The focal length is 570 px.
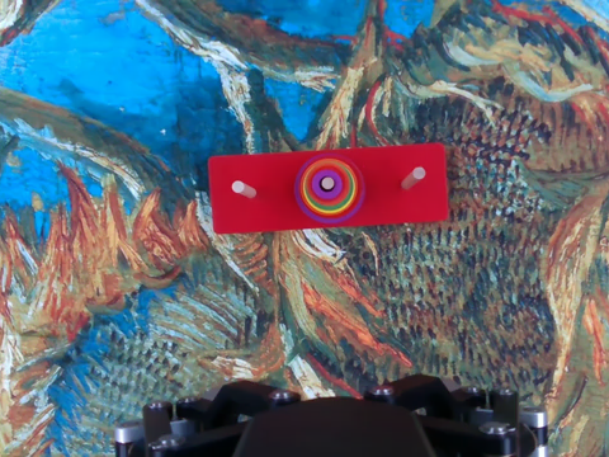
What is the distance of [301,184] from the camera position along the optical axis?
408mm

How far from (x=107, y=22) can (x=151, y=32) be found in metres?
0.034

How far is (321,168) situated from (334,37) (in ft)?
0.395

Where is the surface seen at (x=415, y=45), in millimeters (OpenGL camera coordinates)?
(85, 141, -439)

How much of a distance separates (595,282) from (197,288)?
31.0cm

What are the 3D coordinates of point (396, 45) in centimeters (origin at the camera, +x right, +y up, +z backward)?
(7.1, 14.1, -44.0)

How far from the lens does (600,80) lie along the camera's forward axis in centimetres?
43.4

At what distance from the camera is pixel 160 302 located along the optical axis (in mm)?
448

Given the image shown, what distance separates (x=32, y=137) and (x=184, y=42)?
0.137 metres

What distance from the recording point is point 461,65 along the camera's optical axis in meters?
0.438

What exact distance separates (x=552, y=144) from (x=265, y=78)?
0.745 ft

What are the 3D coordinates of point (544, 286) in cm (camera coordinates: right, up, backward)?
(18.7, -4.5, -43.6)

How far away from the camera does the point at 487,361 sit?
43.8 centimetres

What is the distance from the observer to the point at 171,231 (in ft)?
1.468

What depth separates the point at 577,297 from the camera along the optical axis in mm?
436

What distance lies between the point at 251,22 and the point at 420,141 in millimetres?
158

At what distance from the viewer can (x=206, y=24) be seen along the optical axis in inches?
17.54

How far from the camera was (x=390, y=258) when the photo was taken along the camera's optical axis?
441 millimetres
